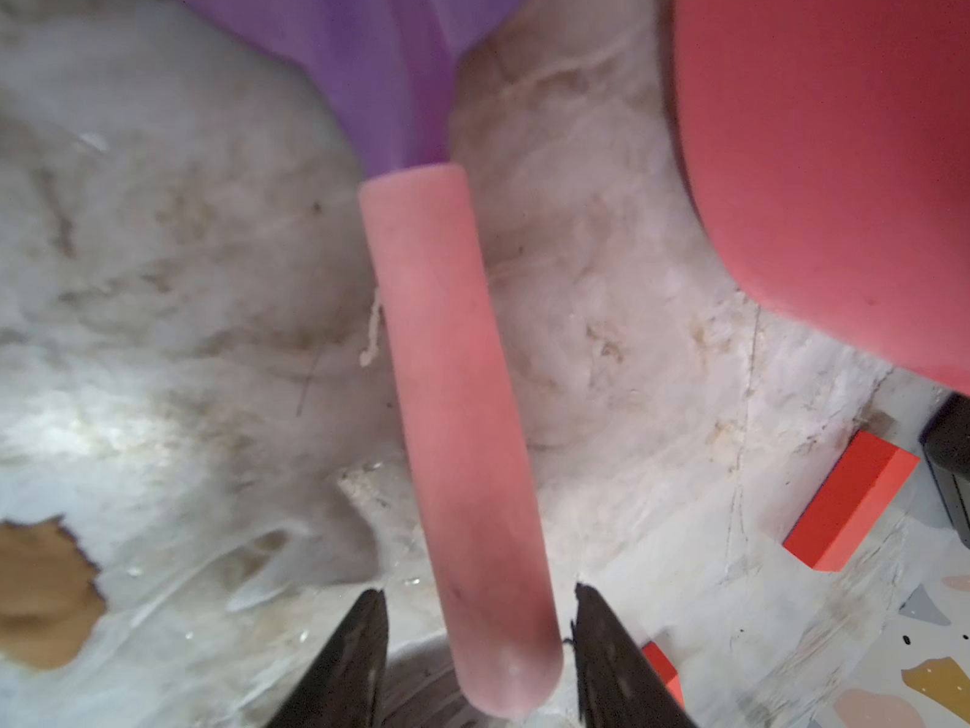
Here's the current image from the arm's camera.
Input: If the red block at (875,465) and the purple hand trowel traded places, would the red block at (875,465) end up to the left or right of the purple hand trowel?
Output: left
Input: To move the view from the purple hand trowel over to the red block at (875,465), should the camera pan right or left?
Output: right
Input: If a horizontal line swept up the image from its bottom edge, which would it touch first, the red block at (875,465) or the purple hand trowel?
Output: the red block
